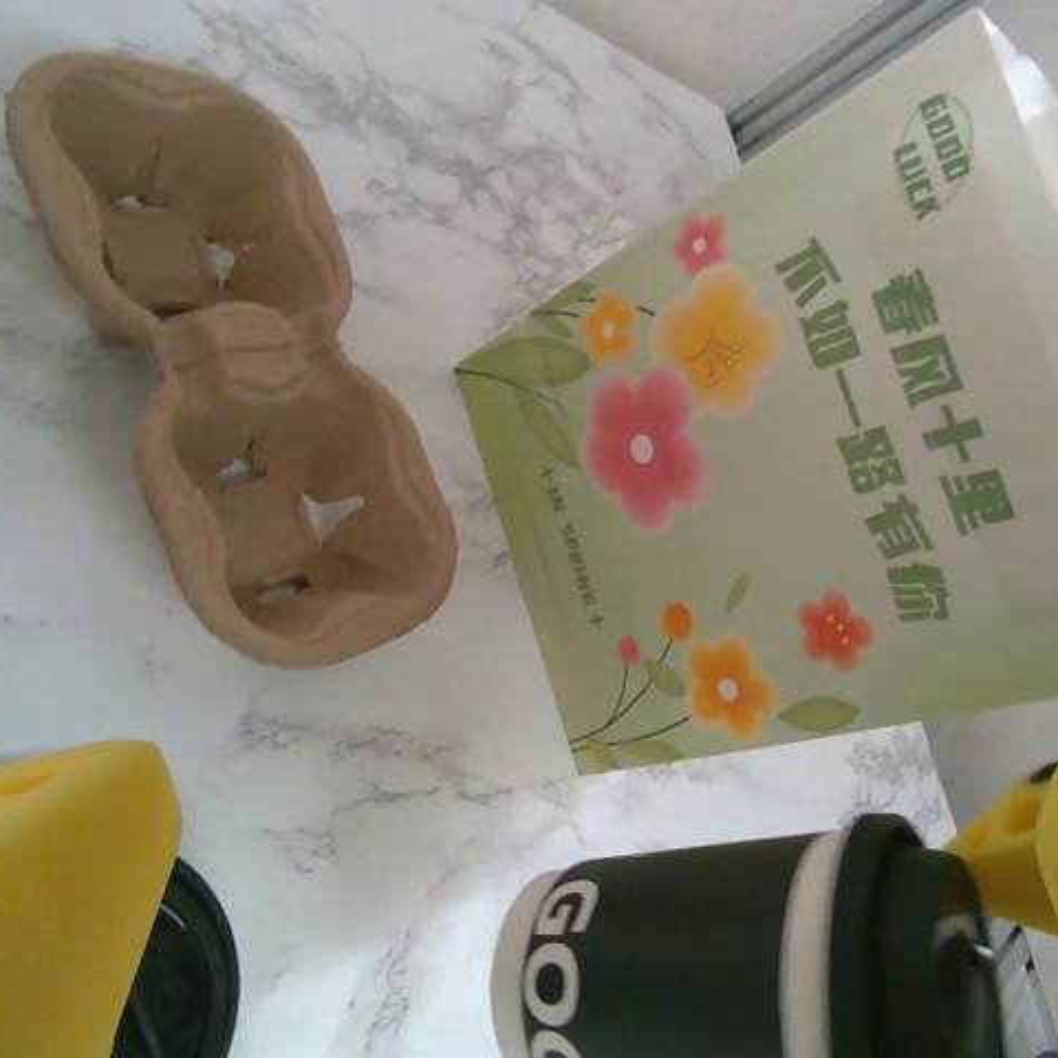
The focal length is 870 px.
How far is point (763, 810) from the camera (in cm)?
50.7
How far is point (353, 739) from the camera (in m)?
0.33
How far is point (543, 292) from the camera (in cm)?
50.2
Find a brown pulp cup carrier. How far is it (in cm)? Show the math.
Location: (155, 170)
Endpoints: (122, 59), (355, 654)
Span in the image = sqrt((355 - 122)**2 + (654 - 59)**2) = 639 px
Real span ~ 21.3 cm
Depth = focal length * real span / span in the image = 870 * 21.3 / 639 = 29.0 cm
